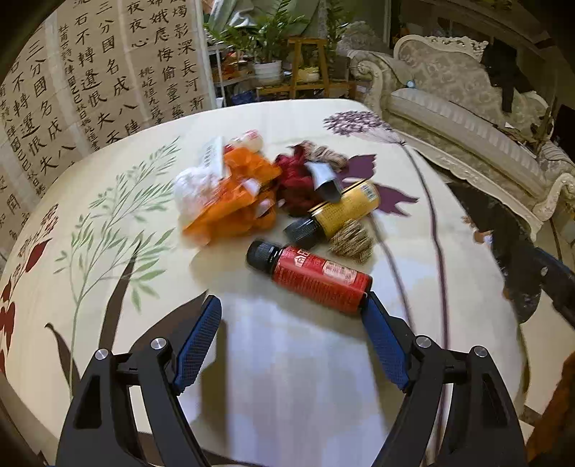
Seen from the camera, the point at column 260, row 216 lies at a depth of 5.6 inches.
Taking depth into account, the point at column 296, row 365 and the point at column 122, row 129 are 39.4 inches apart.
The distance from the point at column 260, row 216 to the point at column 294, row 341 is 3.1 inches.
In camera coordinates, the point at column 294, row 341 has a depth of 4.4 inches.
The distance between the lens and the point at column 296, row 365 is 4.0 inches.
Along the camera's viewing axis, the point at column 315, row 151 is 8.3 inches out.
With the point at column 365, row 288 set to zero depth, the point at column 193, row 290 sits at 0.9 inches.
